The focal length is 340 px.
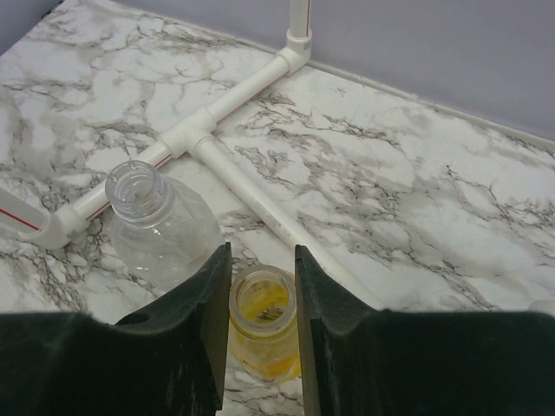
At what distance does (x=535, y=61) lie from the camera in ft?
1.186

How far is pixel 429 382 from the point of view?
0.030 metres

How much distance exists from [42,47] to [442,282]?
63.8 centimetres

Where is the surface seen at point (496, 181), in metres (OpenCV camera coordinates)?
(0.256, -0.034, 0.398)

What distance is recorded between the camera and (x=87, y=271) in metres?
0.361

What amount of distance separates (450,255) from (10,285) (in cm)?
46.9

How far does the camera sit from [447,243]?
1.202ft

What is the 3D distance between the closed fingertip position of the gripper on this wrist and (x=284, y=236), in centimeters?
20.3

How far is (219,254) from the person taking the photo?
0.132m

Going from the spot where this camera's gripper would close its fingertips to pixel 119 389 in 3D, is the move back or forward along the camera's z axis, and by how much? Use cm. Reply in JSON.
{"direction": "back", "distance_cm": 10.3}

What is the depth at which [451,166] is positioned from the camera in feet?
1.336

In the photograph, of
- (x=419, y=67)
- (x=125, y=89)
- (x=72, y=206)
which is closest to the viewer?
(x=72, y=206)

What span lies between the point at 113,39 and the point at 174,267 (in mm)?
462

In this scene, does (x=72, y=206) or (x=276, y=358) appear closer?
(x=276, y=358)

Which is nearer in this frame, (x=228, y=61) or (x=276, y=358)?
(x=276, y=358)

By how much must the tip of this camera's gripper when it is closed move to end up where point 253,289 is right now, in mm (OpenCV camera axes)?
(-7, 18, 12)

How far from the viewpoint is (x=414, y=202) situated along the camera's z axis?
1.274 feet

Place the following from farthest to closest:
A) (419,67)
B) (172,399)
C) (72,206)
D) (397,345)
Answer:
(419,67) → (72,206) → (172,399) → (397,345)

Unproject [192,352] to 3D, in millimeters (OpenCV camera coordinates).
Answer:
(-18, 29, 69)

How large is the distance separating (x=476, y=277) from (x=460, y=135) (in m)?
0.183

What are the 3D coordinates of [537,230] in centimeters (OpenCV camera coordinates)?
(28.4, 2.3, 37.1)

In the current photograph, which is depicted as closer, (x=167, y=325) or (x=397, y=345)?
(x=397, y=345)

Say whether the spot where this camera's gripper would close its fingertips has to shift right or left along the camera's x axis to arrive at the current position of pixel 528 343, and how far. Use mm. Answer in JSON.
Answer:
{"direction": "right", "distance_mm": 29}

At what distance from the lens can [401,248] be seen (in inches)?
14.38

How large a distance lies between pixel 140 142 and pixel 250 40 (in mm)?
229

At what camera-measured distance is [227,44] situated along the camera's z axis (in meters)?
0.501

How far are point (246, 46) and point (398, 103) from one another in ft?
0.770
